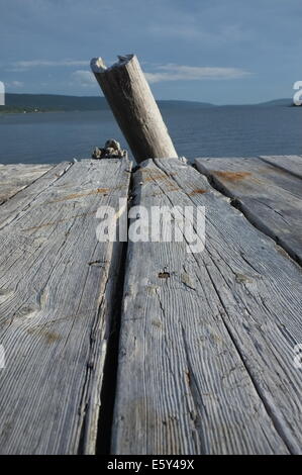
The camera depth at the driftwood post near column 134, row 107 is 9 ft.
In the real scene, the driftwood post near column 134, row 107 and the spot at column 287, row 313 are separated by 5 ft, point to point.
From the look of it, the spot at column 132, row 337 is 5 ft from the camera.
The camera sees the spot at column 287, row 313 at a depth of 5 ft.
From the lens, the spot at column 255, row 368 is about 5 ft away.
The segment joining the spot at column 132, row 337 and the spot at column 255, row 368 has a length of 1 ft.
